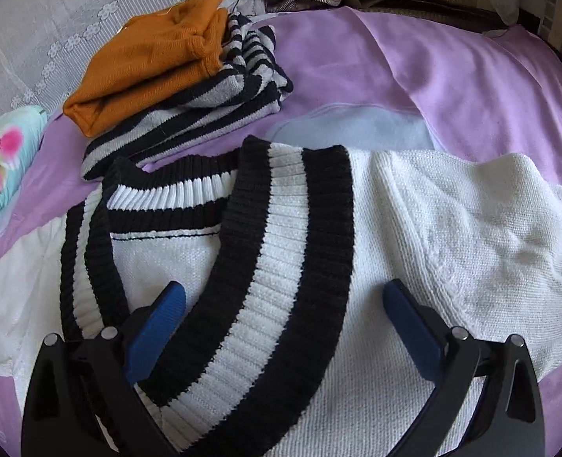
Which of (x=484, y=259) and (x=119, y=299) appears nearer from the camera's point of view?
(x=484, y=259)

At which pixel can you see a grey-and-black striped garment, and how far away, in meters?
[212, 113], 0.175 meters

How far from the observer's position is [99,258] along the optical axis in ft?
0.410

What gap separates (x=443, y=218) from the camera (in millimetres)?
106

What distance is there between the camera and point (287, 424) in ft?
0.245

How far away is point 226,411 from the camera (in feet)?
0.261

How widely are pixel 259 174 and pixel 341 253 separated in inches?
2.70

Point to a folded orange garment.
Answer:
[145, 62]

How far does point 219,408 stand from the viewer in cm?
8.1

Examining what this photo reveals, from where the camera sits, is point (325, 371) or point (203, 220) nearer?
point (325, 371)

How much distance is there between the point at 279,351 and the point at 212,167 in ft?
0.405

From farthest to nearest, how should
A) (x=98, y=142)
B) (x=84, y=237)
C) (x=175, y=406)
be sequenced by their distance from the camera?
(x=98, y=142)
(x=84, y=237)
(x=175, y=406)

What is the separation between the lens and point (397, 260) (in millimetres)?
102

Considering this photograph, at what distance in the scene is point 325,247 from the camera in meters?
0.111

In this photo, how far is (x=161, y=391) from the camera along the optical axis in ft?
0.285

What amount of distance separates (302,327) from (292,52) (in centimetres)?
27.9

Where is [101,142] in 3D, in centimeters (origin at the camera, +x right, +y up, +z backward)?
(-16.4, 7.5, -16.5)

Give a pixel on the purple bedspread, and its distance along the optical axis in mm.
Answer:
(460, 82), 169 mm

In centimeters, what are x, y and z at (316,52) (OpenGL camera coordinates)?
(4.1, 20.0, -22.2)

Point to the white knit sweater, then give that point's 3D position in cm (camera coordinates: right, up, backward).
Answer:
[440,239], at (7.9, -0.7, -10.2)

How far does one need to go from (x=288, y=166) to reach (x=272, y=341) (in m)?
0.093
